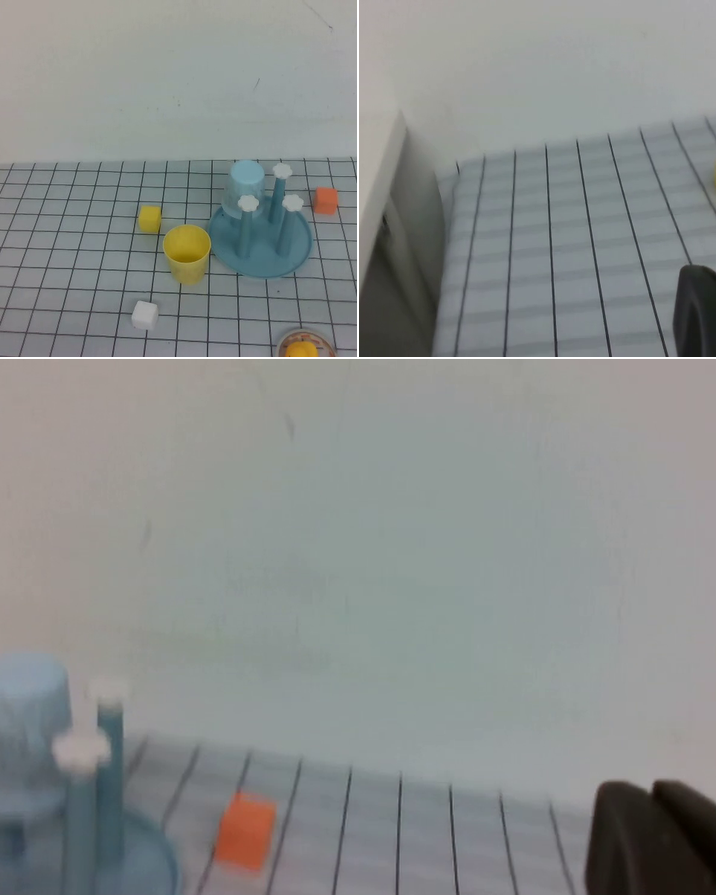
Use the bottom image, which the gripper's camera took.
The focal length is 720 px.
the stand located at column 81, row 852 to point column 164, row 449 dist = 31.1 centimetres.
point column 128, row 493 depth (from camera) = 59.3 centimetres.
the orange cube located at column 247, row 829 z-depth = 54.2 centimetres.
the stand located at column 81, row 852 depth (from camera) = 43.3 centimetres.
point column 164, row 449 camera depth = 57.8 centimetres.
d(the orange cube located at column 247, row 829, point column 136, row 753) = 16.5 centimetres.
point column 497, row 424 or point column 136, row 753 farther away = Point column 136, row 753.
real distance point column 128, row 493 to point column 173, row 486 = 3.8 centimetres.
